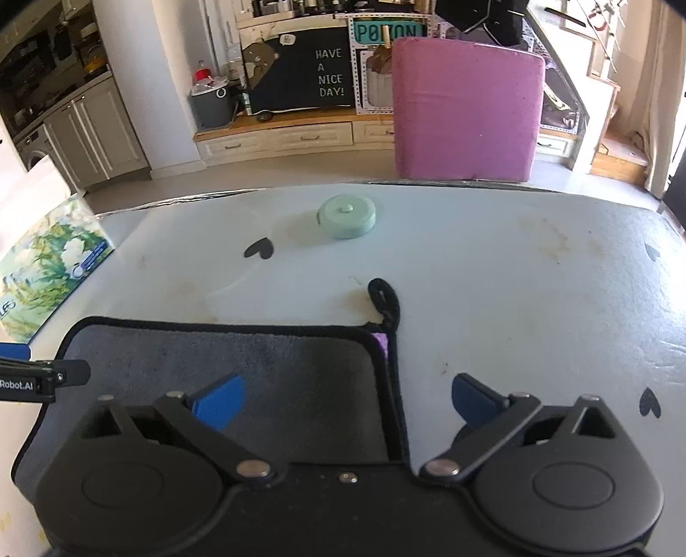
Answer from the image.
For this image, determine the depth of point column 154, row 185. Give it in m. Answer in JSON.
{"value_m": 1.86}

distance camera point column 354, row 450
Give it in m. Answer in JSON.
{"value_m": 0.15}

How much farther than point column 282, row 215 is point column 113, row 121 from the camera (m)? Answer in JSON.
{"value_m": 1.26}

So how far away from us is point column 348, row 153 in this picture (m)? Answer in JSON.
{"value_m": 1.74}

